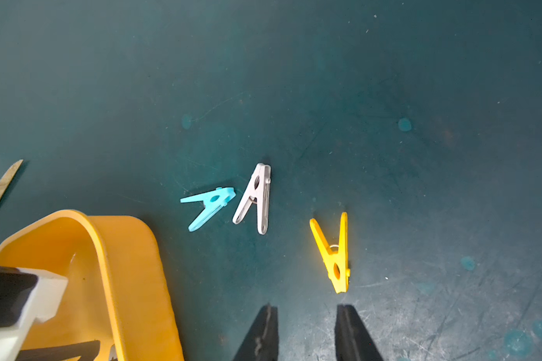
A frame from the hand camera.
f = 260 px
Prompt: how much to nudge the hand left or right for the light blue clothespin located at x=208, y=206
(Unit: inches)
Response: left 3.5

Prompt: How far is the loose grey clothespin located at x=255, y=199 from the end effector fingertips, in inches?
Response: 6.1

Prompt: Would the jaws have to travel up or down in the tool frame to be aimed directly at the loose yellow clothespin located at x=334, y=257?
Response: down

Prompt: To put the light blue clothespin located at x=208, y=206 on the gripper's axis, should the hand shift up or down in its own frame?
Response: down

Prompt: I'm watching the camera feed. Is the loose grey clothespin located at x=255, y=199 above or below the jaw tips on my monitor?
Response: Above.

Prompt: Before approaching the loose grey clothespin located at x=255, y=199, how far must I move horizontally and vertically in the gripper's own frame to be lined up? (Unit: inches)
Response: left 1.6, down 1.4

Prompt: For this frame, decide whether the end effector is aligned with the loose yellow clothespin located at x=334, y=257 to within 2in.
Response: Nope.

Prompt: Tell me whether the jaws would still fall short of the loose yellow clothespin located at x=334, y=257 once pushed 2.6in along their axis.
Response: Yep.

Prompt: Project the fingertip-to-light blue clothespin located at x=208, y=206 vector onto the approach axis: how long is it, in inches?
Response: 6.0

